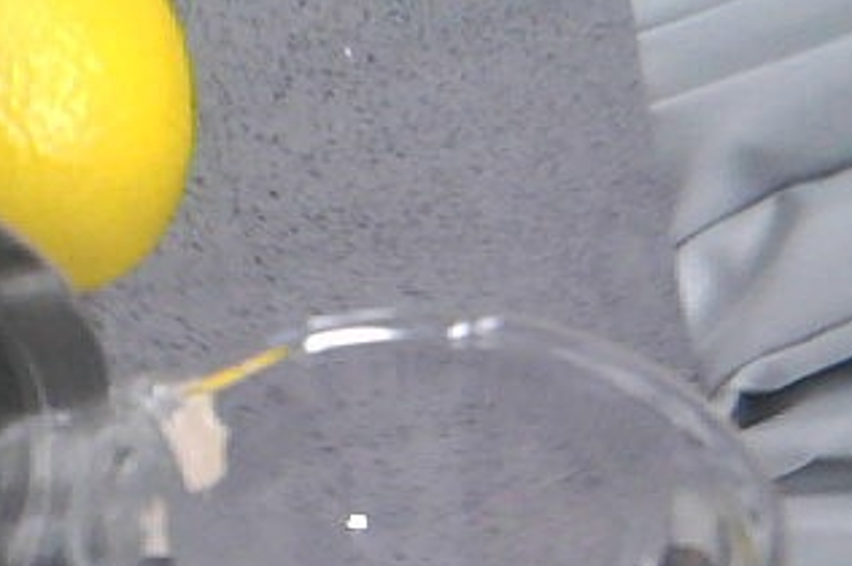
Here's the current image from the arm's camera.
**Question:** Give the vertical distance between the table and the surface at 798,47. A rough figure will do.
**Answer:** 0.07 m.

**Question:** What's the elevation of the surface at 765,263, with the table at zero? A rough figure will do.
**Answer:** 0.04 m.

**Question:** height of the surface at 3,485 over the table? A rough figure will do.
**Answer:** 0.15 m.

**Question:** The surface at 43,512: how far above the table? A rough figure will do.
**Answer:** 0.16 m.

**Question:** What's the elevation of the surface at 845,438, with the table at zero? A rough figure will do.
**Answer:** 0.07 m.

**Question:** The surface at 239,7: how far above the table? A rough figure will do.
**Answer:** 0.00 m.

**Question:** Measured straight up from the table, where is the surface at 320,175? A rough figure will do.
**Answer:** 0.00 m.

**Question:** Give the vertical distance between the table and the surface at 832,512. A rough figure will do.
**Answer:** 0.05 m.

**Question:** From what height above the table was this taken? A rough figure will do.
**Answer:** 0.27 m.

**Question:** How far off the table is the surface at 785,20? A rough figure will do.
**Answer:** 0.07 m.

